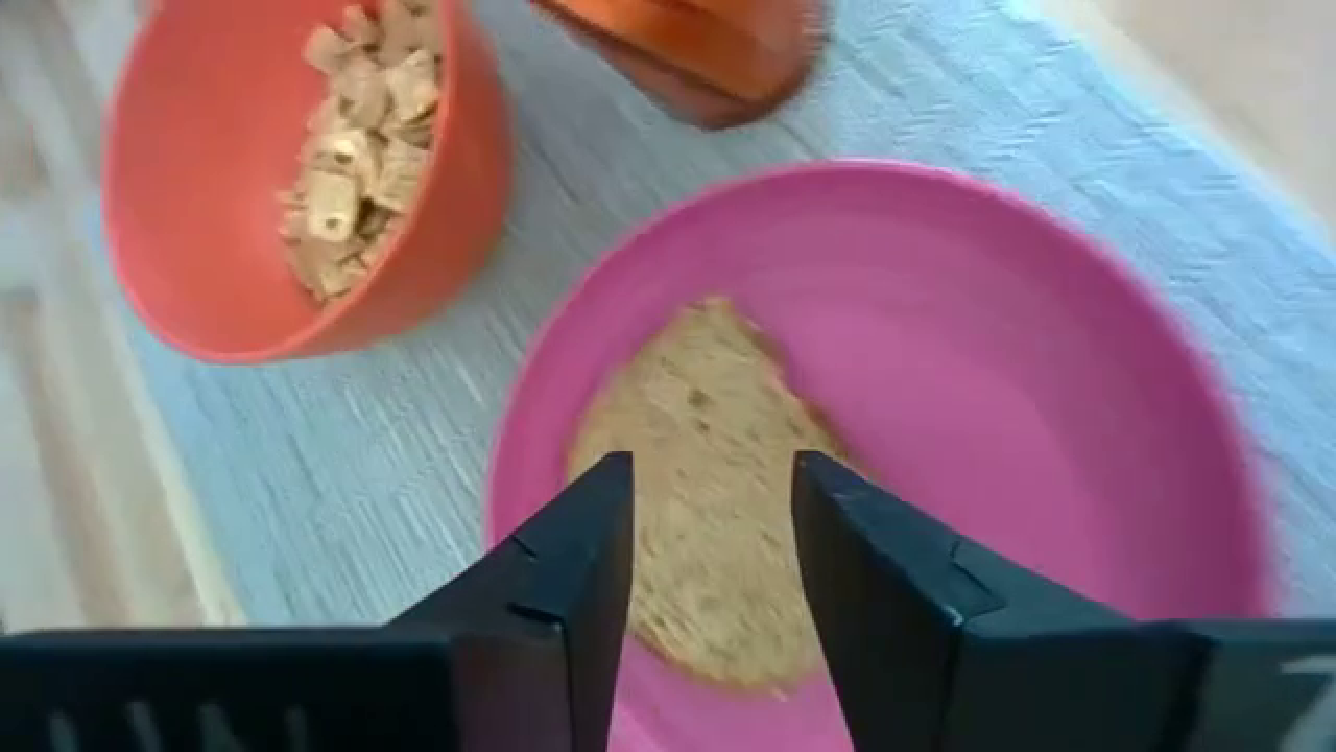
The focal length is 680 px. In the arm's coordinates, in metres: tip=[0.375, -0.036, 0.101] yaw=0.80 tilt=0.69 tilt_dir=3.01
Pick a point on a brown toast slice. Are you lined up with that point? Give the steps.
Brown toast slice: at (708, 485)
Where the gripper would land if lowered straight down: (848, 493)
Offset right in the picture ≈ -0.034 m
Offset up in the picture ≈ 0.002 m
Picture right, in the arm's axes = (cos(yaw), sin(yaw)) = (cos(0.80), sin(0.80)) = (0.697, 0.717)
Picture up, in the arm's axes = (-sin(yaw), cos(yaw)) = (-0.717, 0.697)
Move = offset right × picture right + offset up × picture up = -0.034 × (0.697, 0.717) + 0.002 × (-0.717, 0.697) = (-0.025, -0.023) m
Goal = tip + move = (0.375, -0.036) + (-0.025, -0.023) = (0.350, -0.059) m
Distance to move = √((-0.025)² + (-0.023)²) = 0.034 m
Lined up (within 0.02 m)? 0.034 ≥ 0.02, so no
